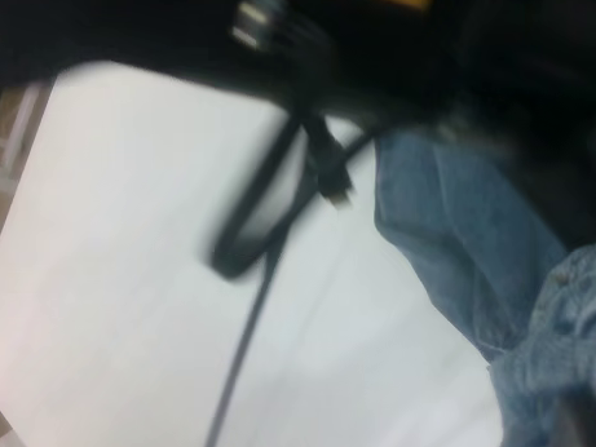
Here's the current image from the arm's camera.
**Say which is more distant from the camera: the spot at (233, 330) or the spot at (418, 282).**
the spot at (233, 330)

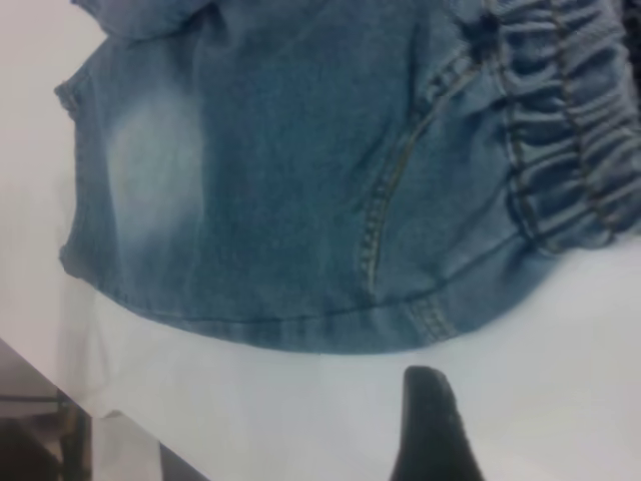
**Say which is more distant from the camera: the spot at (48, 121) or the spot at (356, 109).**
the spot at (48, 121)

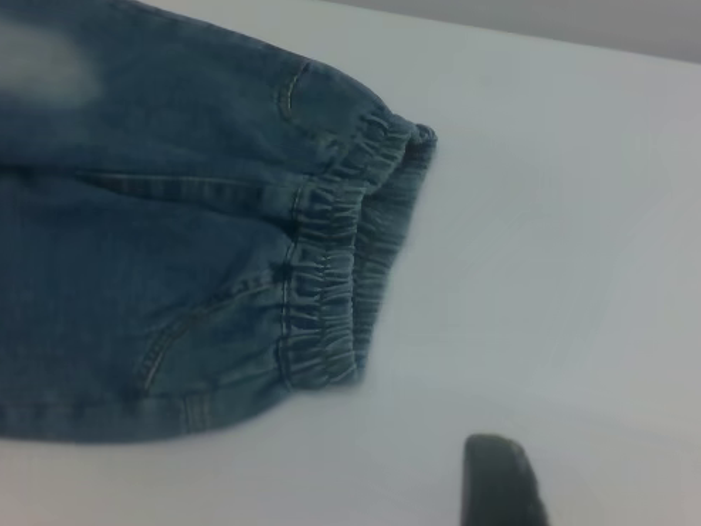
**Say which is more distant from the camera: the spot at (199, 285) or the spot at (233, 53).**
the spot at (233, 53)

